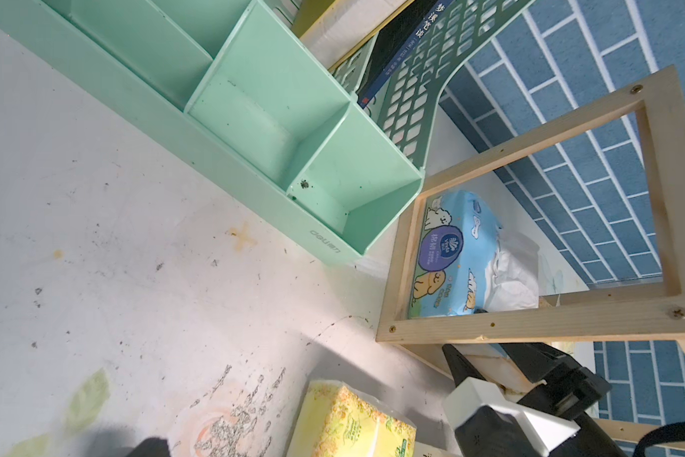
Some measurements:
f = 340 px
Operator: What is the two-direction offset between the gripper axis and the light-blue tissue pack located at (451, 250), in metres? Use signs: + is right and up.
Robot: 0.117, -0.058
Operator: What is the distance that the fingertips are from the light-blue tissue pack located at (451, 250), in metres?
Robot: 0.259
